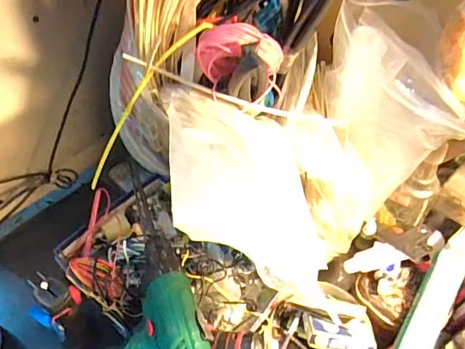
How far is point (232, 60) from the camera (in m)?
0.44
